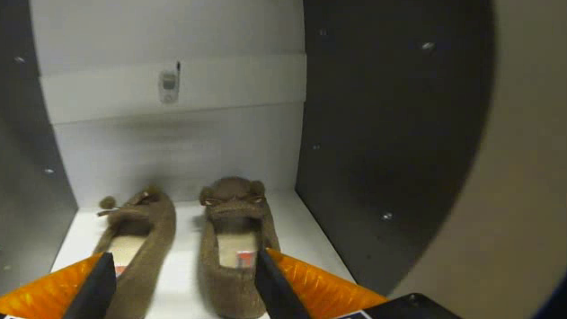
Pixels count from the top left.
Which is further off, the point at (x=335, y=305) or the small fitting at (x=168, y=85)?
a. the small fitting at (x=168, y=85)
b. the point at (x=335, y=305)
a.
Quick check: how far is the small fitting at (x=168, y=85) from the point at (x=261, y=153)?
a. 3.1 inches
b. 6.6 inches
b.
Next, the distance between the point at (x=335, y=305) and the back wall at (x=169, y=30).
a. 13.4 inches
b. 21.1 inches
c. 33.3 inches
a.
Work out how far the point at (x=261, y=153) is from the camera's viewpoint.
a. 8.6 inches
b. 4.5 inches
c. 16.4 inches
c.
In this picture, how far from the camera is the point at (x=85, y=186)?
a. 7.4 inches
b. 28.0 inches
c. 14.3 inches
c.
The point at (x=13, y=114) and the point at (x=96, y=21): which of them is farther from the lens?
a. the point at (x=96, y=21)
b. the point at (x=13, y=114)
a.
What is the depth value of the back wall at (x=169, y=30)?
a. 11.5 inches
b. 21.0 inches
a.
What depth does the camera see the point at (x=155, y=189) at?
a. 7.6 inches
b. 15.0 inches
b.
